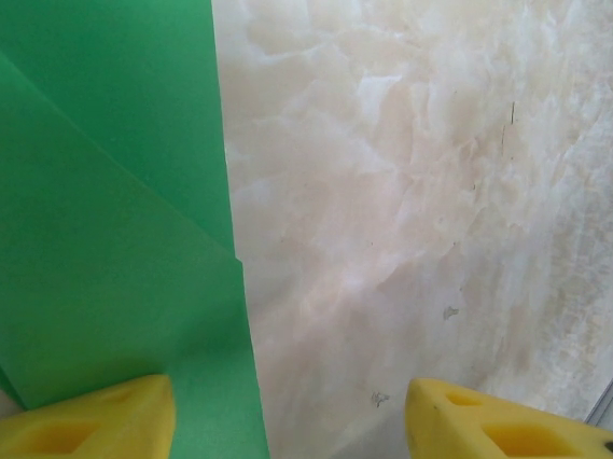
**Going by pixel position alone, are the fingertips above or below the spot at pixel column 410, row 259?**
Below.

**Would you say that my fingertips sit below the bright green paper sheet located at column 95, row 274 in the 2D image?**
Yes.

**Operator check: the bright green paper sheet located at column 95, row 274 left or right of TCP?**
Left.

